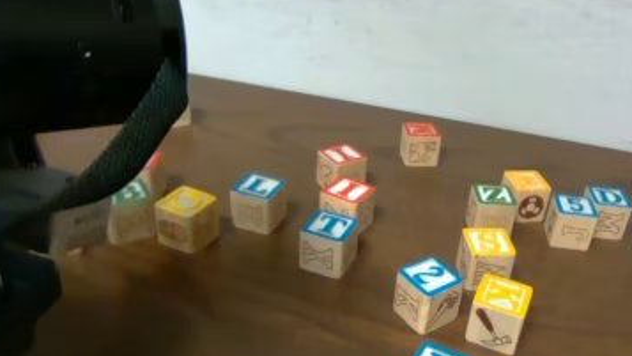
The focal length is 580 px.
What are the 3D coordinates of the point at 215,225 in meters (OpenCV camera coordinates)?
(-0.067, 0.033, 0.407)

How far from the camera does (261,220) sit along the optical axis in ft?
1.35

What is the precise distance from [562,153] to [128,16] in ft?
1.57

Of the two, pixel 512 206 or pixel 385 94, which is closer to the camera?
pixel 512 206

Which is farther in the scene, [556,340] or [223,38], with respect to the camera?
[223,38]

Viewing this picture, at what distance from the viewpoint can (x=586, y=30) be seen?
526mm

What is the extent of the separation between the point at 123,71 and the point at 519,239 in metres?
0.33

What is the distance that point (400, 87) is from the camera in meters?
0.61

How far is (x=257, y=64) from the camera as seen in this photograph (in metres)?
0.66

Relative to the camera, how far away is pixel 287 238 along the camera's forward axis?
415mm

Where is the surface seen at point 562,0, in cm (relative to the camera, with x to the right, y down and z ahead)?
(23.2, -16.7, 52.2)

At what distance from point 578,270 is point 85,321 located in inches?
12.51

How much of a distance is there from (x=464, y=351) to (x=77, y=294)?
23.3 centimetres

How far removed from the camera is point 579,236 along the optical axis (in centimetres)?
40.0

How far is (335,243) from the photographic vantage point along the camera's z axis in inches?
14.20

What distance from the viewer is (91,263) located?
15.33 inches

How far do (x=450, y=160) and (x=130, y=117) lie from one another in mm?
391

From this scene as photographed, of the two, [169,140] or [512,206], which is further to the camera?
[169,140]

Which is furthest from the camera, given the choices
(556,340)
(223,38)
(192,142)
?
(223,38)

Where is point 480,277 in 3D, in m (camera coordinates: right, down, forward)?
(0.106, 0.064, 0.356)

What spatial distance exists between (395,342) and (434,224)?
132 mm

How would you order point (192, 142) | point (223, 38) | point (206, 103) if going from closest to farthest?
point (192, 142)
point (206, 103)
point (223, 38)

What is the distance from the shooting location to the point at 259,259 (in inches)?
15.50
